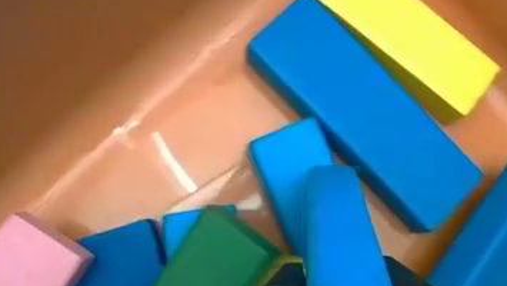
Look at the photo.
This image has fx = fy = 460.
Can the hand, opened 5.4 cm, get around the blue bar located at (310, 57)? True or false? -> True.
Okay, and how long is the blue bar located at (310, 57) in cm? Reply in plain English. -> The length of the blue bar located at (310, 57) is about 8.9 cm.
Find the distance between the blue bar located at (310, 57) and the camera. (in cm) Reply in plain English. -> The estimated depth of the blue bar located at (310, 57) from the camera is 15.7 cm.
